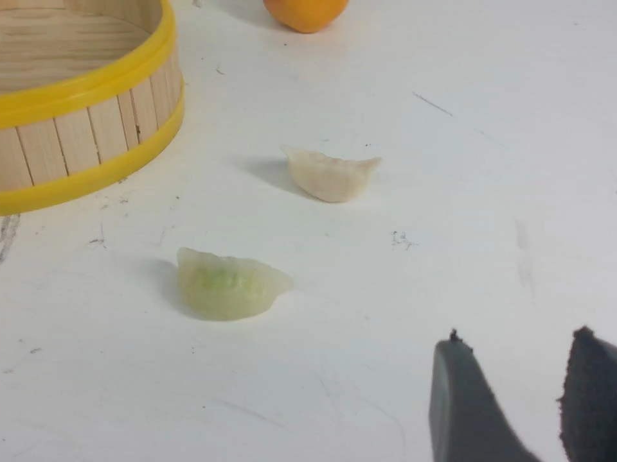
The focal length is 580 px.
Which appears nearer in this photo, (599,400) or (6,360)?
(599,400)

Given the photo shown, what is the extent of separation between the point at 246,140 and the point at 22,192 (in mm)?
139

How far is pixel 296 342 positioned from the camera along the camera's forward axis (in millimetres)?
259

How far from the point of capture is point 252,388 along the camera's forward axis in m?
0.241

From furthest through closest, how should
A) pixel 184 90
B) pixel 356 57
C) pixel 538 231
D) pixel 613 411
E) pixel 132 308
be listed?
pixel 356 57 → pixel 184 90 → pixel 538 231 → pixel 132 308 → pixel 613 411

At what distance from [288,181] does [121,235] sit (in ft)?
0.336

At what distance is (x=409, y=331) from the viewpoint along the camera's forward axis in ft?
0.876

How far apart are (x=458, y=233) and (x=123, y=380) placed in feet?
0.615

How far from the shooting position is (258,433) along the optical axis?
22.6 cm

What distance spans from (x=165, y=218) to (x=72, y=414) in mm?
122

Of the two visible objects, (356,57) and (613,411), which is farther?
(356,57)

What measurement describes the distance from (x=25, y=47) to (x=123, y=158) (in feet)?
0.420

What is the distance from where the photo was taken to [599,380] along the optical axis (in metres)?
0.096

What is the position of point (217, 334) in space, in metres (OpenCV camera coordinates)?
(-0.041, 0.047, 0.261)

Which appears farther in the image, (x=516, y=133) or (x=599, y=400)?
(x=516, y=133)

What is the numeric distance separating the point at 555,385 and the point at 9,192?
281mm

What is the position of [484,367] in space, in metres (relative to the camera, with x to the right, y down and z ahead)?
(0.076, 0.059, 0.254)

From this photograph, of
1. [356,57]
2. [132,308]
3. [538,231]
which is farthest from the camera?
[356,57]

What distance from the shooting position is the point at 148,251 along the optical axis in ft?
0.980

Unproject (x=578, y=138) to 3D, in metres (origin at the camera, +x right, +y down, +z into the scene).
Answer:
(0.178, -0.061, 0.395)

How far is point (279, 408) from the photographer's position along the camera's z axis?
0.769ft

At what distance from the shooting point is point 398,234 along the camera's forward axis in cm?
31.7

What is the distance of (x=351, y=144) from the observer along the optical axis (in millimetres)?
381
